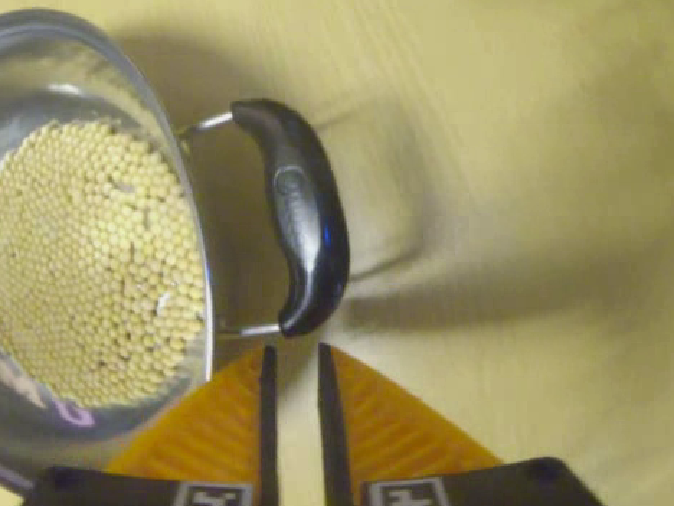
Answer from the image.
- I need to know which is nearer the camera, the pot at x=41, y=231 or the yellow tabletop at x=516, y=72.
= yellow tabletop
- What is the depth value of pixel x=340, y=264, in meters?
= 0.133
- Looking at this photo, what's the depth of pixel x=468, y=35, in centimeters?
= 18.7
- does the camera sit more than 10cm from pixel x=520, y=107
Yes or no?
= Yes.
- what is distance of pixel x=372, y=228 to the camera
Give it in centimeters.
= 20.2
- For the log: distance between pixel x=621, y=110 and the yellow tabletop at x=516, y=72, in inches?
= 2.2
